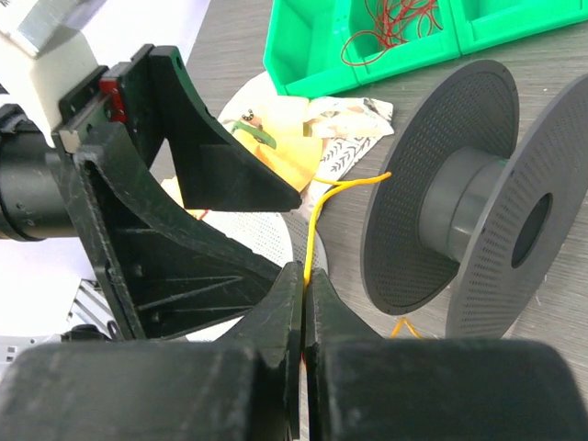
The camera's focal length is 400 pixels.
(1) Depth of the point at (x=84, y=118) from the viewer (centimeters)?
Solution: I'd estimate 15.8 cm.
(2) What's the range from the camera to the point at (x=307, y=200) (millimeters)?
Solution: Roughly 506 mm from the viewpoint.
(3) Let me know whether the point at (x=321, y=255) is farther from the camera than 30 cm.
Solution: yes
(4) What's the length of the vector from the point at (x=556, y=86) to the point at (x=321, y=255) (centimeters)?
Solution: Approximately 29.7 cm.
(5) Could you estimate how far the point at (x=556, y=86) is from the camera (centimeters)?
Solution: Its depth is about 36.0 cm.
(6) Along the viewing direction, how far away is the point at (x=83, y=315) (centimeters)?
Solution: That's 81.7 cm.
